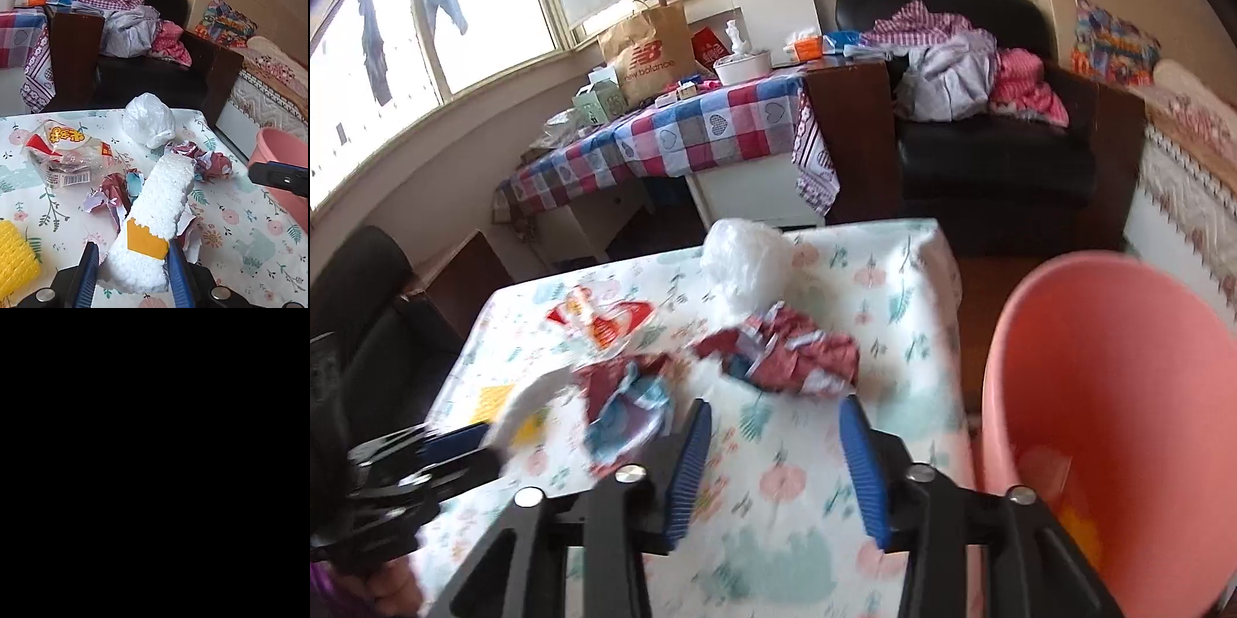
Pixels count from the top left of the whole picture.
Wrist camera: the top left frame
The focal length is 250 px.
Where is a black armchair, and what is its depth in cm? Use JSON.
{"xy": [143, 80], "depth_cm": 93.4}
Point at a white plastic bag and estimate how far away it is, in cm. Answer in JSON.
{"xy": [148, 120], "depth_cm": 27.1}
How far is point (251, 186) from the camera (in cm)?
29.4
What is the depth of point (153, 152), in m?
0.297
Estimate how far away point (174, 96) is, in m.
1.037
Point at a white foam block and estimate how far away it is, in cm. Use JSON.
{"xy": [158, 219], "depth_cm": 12.8}
